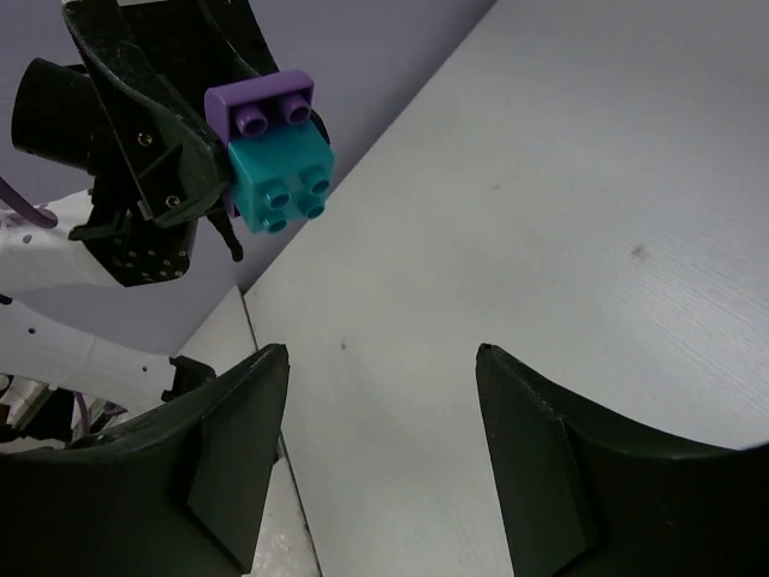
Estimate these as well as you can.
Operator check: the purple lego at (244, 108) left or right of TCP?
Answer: left
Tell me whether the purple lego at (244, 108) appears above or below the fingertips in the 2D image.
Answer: above
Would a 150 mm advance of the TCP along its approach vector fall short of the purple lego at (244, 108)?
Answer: no
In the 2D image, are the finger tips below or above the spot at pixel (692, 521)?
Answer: above
